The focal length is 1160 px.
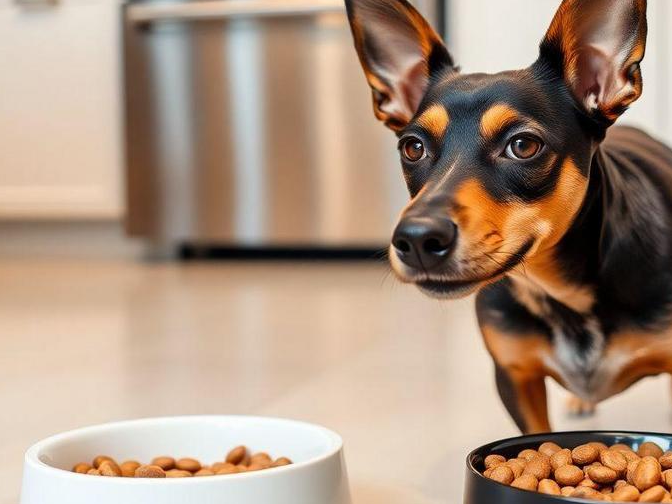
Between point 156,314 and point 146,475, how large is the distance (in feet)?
6.58

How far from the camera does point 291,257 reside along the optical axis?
15.7 feet

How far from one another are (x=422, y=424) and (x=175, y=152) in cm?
300

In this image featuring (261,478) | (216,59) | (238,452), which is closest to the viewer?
(261,478)

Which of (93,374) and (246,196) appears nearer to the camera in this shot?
(93,374)

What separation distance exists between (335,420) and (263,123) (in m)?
2.81

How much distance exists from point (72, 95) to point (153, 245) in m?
0.68

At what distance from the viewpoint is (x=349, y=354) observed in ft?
7.83

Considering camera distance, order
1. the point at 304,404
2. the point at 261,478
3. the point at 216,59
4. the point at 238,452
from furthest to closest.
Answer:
the point at 216,59 > the point at 304,404 > the point at 238,452 > the point at 261,478

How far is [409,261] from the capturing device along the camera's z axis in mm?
1008

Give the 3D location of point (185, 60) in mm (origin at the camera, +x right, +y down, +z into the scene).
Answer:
(-573, -732, 4511)

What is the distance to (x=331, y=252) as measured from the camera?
482 cm

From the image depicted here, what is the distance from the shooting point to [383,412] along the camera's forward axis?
5.92 feet

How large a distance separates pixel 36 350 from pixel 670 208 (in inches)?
63.1

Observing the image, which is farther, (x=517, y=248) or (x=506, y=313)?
(x=506, y=313)

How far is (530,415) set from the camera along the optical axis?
1353mm

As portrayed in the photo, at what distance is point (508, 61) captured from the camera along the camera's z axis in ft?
13.4

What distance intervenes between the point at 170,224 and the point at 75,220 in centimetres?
66

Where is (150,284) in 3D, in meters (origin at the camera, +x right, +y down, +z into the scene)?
(-0.61, 0.11, 3.87)

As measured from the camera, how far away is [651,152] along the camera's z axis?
1496 mm

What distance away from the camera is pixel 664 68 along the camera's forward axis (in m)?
3.98

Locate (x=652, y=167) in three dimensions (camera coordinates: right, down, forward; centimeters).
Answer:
(38, -10, 137)

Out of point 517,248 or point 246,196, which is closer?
point 517,248
